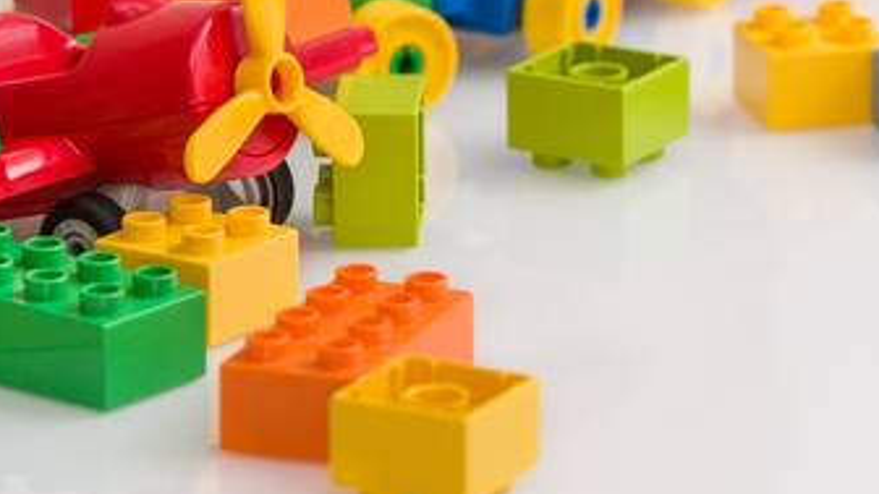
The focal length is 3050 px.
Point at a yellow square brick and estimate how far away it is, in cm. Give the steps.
Location: (215, 260)
Edges: (124, 218), (296, 294)
Size in the image = √((296 − 124)² + (294 − 218)²) = 188 px
True size ≈ 3.5 cm
Depth = focal length × true size / size in the image = 3050 × 3.5 / 188 = 56.8 cm
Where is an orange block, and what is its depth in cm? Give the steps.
Location: (333, 356)
Edges: (221, 424), (448, 286)
Size in the image = √((448 − 221)² + (424 − 286)²) = 266 px
True size ≈ 4.6 cm
Depth = focal length × true size / size in the image = 3050 × 4.6 / 266 = 52.7 cm
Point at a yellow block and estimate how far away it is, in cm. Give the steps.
Location: (435, 435)
Edges: (328, 443), (540, 424)
Size in the image = √((540 − 328)² + (443 − 424)²) = 213 px
True size ≈ 3.5 cm
Depth = focal length × true size / size in the image = 3050 × 3.5 / 213 = 50.1 cm
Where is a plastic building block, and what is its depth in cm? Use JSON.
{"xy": [45, 320], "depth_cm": 54.0}
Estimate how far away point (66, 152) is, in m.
0.581
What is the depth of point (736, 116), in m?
0.703
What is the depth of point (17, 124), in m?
0.582
